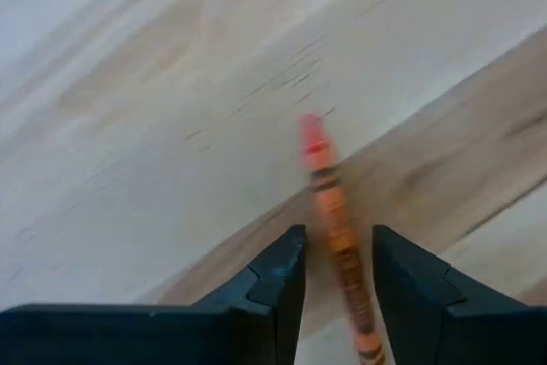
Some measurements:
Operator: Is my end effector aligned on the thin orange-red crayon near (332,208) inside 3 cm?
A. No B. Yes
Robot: B. Yes
